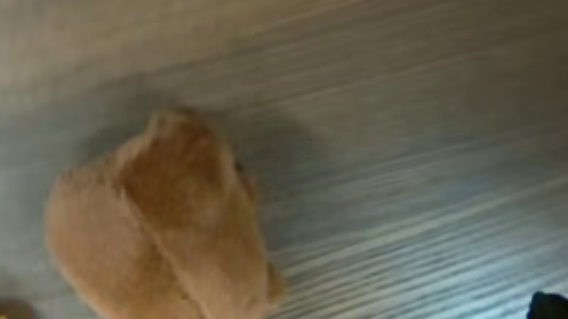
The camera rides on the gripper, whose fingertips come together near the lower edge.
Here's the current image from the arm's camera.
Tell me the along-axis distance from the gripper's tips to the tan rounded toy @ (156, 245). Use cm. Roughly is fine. 9
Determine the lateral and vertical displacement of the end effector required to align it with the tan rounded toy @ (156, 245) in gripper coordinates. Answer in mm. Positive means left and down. +34, +58
